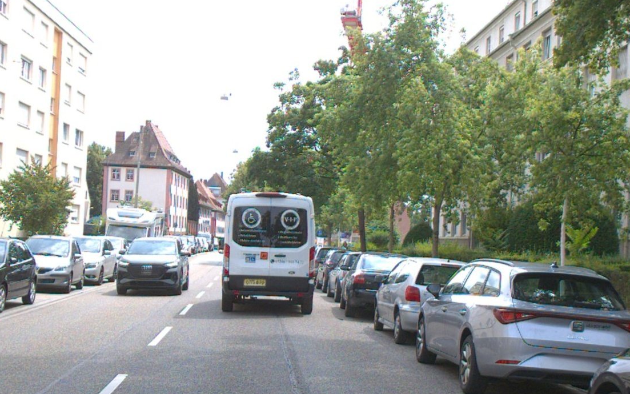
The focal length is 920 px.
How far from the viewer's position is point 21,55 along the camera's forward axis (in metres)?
56.5

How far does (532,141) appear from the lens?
74.2 feet

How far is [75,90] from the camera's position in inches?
2725

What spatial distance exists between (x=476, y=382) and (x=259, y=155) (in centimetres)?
5111

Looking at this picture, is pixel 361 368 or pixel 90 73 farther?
pixel 90 73

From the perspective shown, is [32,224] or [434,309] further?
[32,224]

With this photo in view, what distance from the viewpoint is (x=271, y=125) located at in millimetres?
62279

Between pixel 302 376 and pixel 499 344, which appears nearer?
pixel 499 344

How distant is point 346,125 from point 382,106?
1.78m

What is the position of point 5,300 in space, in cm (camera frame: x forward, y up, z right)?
(1881, -204, -641)

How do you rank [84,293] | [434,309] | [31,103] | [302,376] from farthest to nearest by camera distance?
[31,103] → [84,293] → [434,309] → [302,376]

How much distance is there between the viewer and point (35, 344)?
44.3ft

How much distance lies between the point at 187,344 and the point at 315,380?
410 cm

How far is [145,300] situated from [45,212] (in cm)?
2535

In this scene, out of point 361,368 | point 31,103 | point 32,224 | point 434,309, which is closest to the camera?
point 361,368

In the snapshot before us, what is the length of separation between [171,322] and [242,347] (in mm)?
4564

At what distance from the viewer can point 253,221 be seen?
18.8 m

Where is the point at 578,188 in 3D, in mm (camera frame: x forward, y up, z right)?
(21237, 173, 5976)

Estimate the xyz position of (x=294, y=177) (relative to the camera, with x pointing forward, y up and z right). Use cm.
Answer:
(5883, 115, -133)

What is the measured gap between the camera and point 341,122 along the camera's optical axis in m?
37.6

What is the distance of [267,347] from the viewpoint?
13.4 meters

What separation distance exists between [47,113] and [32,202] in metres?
14.7

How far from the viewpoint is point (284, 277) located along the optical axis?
18.8m
